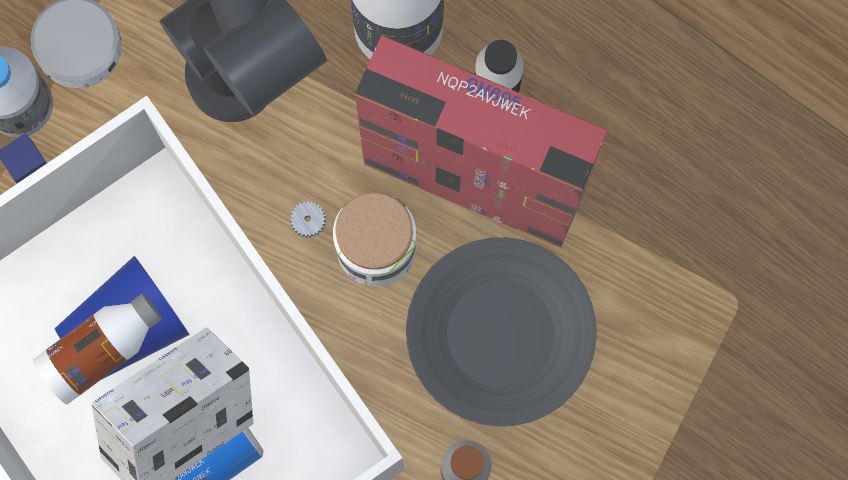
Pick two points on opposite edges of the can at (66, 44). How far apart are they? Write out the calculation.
Real size: about 8.7 cm
Edge pixels: (31, 44), (121, 44)
Size in pixels = 121 - 31 = 90 px
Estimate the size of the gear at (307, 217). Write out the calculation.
Real size: about 3.3 cm
Edge pixels: (303, 202), (312, 235)
Size in pixels = sqrt((312 - 303)^2 + (235 - 202)^2) = 34 px
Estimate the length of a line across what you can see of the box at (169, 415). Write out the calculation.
Real size: about 15.6 cm
Edge pixels: (103, 460), (245, 365)
Size in pixels = sqrt((245 - 103)^2 + (460 - 365)^2) = 171 px
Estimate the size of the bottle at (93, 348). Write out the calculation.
Real size: about 11.8 cm
Edge pixels: (47, 383), (153, 305)
Size in pixels = sqrt((153 - 47)^2 + (383 - 305)^2) = 132 px
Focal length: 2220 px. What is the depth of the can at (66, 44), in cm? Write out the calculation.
Depth = focal length * real size / size in pixels = 2220 * 8.7 / 90 = 214.6 cm
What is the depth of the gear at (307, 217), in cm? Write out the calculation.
Depth = focal length * real size / size in pixels = 2220 * 3.3 / 34 = 215.5 cm
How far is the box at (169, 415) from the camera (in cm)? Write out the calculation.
Depth = focal length * real size / size in pixels = 2220 * 15.6 / 171 = 202.5 cm
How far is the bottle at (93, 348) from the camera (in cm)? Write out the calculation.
Depth = focal length * real size / size in pixels = 2220 * 11.8 / 132 = 198.5 cm
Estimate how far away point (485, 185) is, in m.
2.01
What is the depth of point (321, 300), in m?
2.14
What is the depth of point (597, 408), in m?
2.13
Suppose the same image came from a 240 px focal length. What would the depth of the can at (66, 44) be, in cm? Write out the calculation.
Depth = focal length * real size / size in pixels = 240 * 8.7 / 90 = 23.2 cm
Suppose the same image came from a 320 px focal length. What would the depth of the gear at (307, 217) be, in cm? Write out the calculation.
Depth = focal length * real size / size in pixels = 320 * 3.3 / 34 = 31.1 cm
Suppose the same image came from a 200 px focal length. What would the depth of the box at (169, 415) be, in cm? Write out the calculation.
Depth = focal length * real size / size in pixels = 200 * 15.6 / 171 = 18.2 cm
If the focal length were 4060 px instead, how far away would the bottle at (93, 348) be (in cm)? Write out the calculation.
Depth = focal length * real size / size in pixels = 4060 * 11.8 / 132 = 362.9 cm
